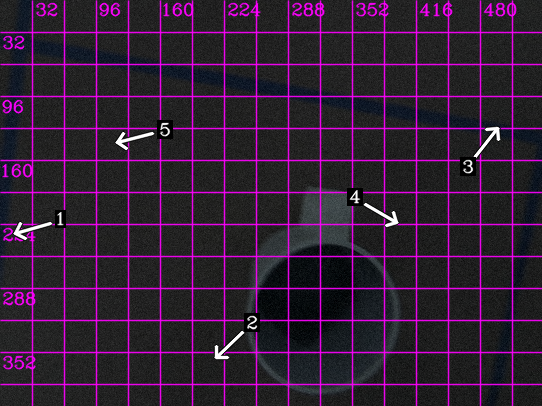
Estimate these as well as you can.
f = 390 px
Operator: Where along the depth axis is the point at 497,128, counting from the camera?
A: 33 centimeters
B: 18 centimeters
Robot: A
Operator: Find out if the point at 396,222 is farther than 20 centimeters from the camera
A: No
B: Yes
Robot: B
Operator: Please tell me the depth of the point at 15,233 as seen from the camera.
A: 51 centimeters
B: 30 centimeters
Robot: B
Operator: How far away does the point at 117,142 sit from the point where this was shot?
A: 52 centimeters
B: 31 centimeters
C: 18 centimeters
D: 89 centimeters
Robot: B
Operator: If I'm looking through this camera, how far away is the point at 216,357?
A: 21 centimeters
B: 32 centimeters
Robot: B
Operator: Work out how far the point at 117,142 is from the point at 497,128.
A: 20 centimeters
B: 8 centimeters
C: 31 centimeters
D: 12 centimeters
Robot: C
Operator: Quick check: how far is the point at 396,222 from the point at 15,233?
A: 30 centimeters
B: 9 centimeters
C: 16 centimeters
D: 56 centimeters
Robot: A
